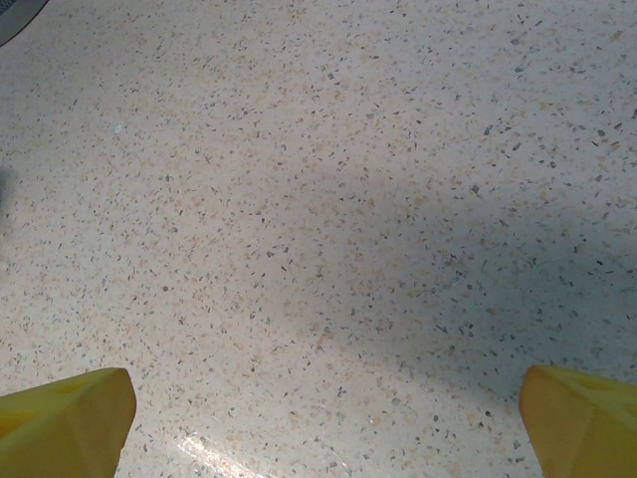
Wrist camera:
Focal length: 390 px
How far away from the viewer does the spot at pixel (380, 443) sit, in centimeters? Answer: 17.0 cm
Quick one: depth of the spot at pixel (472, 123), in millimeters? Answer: 196 mm
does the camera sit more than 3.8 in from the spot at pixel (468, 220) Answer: Yep
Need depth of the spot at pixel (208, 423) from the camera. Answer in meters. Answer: 0.200 m
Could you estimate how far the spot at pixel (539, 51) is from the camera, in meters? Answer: 0.194 m
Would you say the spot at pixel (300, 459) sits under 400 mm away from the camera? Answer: Yep
